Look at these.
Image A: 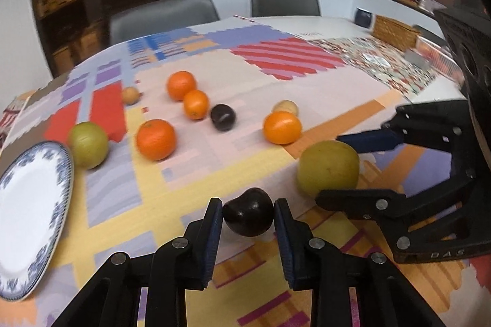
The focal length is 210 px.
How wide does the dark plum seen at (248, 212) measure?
1.2 inches
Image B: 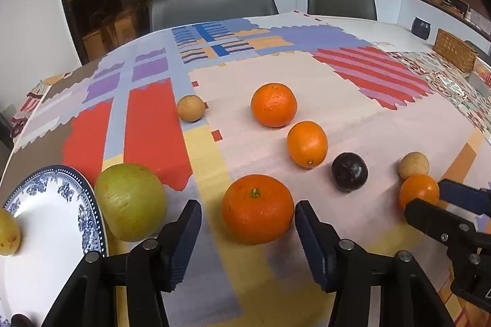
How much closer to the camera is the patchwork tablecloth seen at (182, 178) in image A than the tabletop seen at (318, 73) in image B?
3.2 inches
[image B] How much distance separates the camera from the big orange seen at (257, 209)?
4.0 inches
